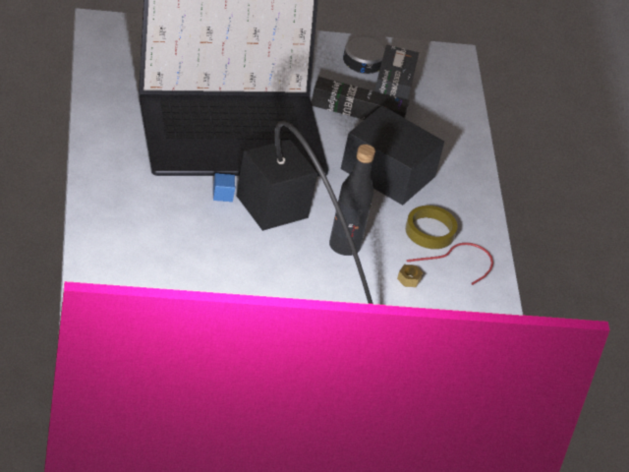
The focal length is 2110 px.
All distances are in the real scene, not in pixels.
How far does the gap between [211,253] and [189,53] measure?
0.47m

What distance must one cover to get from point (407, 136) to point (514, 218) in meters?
1.12

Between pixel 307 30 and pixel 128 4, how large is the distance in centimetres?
142.5

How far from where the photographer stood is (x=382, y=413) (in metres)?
3.42

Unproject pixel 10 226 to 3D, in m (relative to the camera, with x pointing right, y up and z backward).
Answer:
(-0.689, 0.021, -4.773)

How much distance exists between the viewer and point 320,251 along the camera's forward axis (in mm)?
3862

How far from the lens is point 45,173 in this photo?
492.2 cm

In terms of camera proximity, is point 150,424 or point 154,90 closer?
point 150,424

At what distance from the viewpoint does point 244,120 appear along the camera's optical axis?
4.08 m

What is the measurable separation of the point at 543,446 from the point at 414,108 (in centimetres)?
95.5

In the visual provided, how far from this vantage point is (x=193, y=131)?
4.03 meters

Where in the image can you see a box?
(395, 153)

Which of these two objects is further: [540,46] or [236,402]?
[540,46]

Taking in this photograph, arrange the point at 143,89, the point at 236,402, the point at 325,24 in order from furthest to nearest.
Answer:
the point at 325,24 → the point at 143,89 → the point at 236,402

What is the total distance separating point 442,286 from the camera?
384.3 centimetres

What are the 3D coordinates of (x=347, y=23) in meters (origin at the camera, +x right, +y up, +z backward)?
(0.086, 0.559, -5.535)

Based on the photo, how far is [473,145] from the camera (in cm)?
415.6

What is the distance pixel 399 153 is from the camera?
395.5 centimetres
